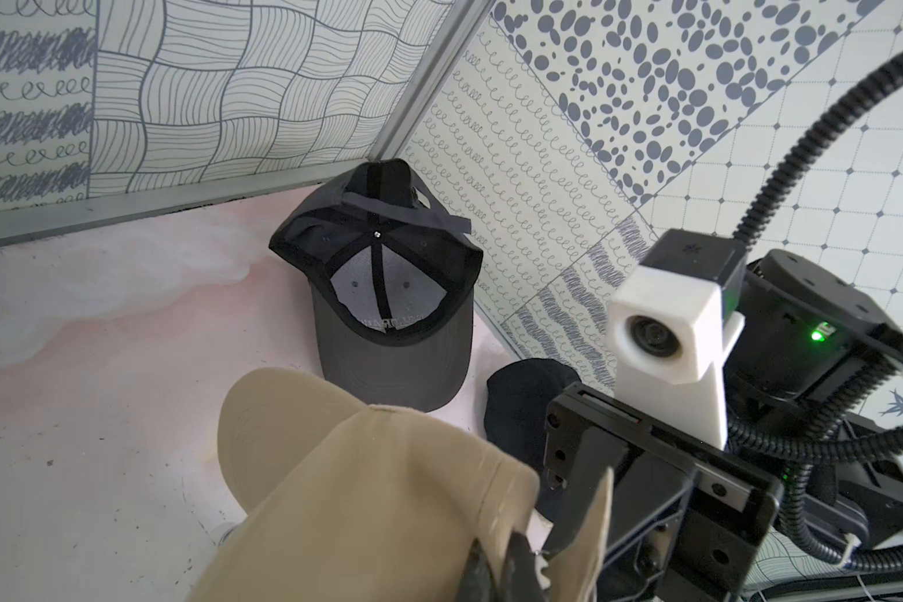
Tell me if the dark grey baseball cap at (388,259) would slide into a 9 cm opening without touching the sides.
No.
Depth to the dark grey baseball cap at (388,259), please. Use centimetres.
I'd say 51.1 cm.
